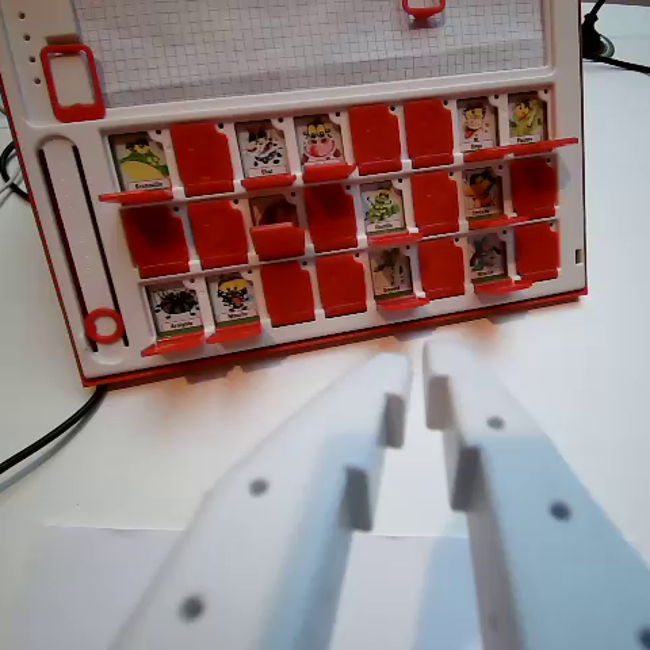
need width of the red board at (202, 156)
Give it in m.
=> Approximately 0.027 metres.
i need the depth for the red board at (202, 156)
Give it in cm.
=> Roughly 24.5 centimetres.
